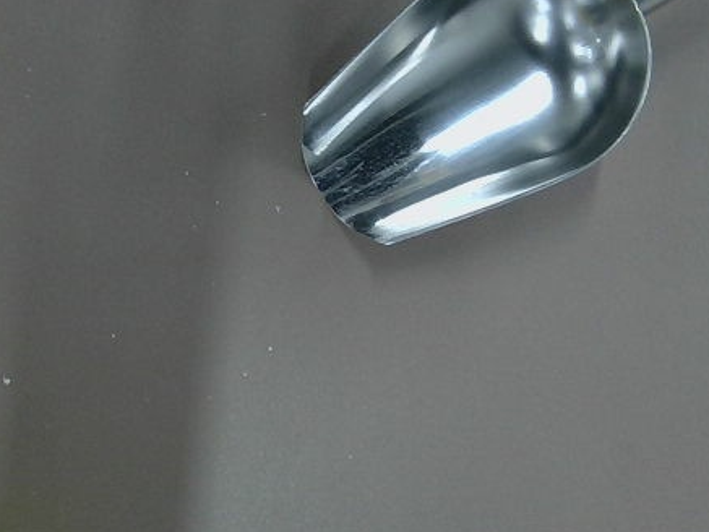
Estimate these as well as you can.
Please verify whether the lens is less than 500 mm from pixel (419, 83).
Yes.
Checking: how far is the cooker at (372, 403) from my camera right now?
I can't find the cooker in this picture.
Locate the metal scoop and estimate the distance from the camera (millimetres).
(476, 138), 317 mm
